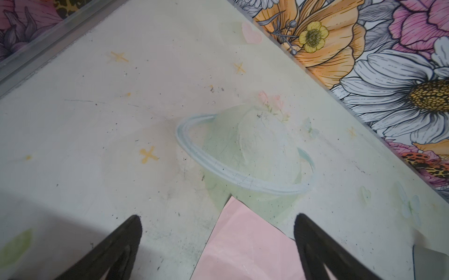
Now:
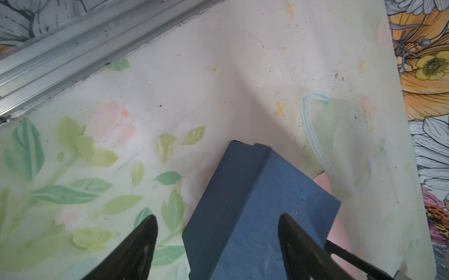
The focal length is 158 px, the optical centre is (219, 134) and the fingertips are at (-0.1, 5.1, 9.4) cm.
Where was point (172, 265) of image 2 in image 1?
out of view
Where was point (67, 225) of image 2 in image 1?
out of view
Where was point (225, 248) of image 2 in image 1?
out of view
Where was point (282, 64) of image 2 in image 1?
[132, 110]
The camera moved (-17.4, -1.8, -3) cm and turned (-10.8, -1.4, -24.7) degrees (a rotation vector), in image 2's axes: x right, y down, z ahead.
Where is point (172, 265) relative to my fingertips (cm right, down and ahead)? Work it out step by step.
Same point in image 1: out of view, so can't triangulate
Depth by eye ~ 19.1 cm
Right of the camera ~ -5.6 cm
Down from the camera ~ 14.8 cm
From the fingertips = (right, down, depth) - fingertips = (-5.6, 14.8, 19.1) - (-0.1, 5.1, 9.4) = (-5.5, 9.7, 9.7) cm
Between the fingers? no
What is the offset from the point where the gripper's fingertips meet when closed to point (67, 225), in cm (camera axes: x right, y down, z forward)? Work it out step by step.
Same point in image 1: out of view, so can't triangulate
Depth by eye ~ 14.9 cm
Right of the camera ~ -14.3 cm
Down from the camera ~ 8.1 cm
From the fingertips = (right, down, depth) - fingertips = (-14.3, 8.1, 14.9) - (-0.1, 5.1, 9.4) = (-14.2, 3.0, 5.5) cm
Between the fingers? no
